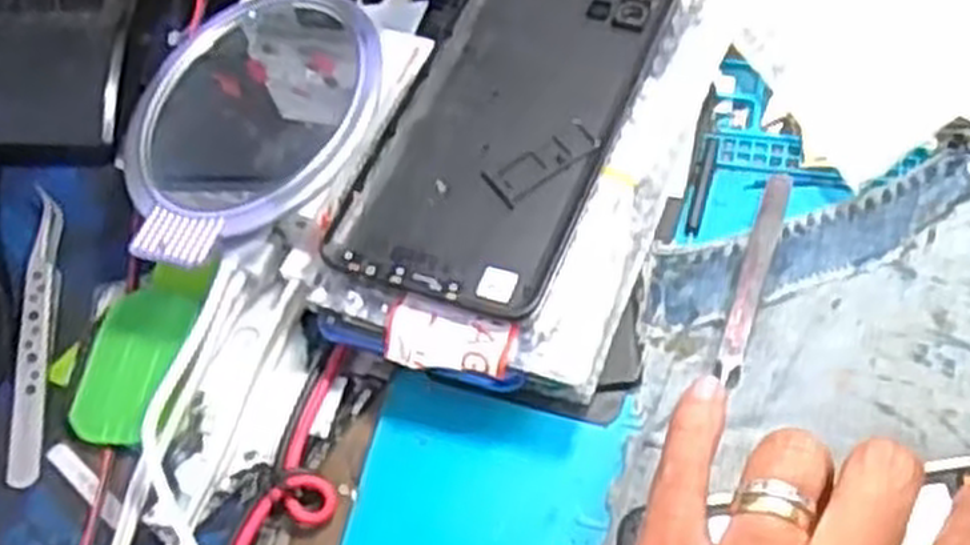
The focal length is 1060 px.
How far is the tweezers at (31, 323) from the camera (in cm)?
37.6
